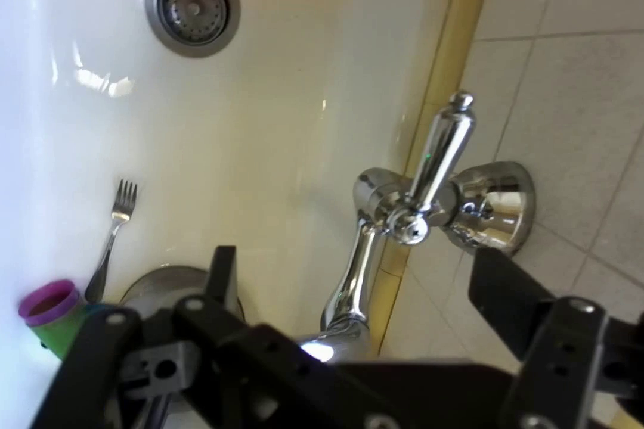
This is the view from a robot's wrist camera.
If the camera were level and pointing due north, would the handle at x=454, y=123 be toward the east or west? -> east
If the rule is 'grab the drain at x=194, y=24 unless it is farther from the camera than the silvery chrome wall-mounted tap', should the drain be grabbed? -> no
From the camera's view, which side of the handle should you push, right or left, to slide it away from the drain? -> left
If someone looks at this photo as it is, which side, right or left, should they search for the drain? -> left
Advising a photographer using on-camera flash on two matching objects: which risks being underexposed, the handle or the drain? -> the drain
